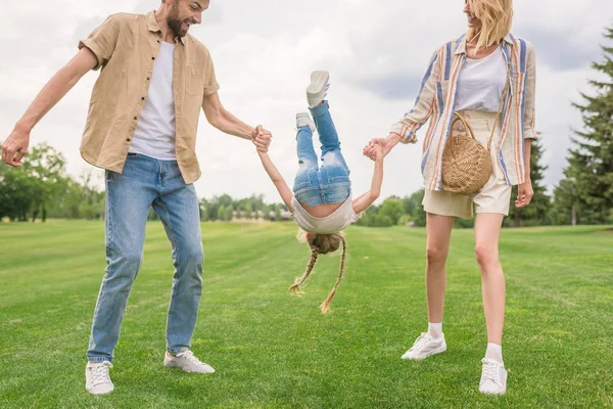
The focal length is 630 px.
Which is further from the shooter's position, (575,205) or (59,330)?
(575,205)

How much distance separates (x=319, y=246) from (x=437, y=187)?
970 mm

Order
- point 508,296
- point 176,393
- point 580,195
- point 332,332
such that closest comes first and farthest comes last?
point 176,393, point 332,332, point 508,296, point 580,195

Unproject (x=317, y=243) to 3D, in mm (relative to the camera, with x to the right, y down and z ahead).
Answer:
(80, 292, 4695)

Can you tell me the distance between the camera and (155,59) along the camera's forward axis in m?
4.22

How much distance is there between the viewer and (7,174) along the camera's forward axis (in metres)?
74.1

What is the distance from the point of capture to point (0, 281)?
14.3 meters

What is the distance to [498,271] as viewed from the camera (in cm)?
432

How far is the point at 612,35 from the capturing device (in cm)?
4350

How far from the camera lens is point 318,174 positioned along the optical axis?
437cm

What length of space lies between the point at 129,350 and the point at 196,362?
3.96 feet

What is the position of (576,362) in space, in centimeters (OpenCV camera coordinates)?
(203, 119, 476)

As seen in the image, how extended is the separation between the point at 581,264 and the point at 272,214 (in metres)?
37.0

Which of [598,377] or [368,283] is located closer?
[598,377]

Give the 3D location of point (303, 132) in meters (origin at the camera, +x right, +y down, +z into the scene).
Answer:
(-0.02, -0.54, 4.73)

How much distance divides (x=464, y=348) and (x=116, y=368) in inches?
110

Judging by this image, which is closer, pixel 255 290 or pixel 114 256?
pixel 114 256

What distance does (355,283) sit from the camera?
1127 centimetres

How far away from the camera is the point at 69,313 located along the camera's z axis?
8.42 m

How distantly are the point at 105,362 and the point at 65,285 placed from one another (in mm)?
9373

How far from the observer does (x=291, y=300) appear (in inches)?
350

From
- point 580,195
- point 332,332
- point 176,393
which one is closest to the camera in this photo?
point 176,393

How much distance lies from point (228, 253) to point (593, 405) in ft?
65.6
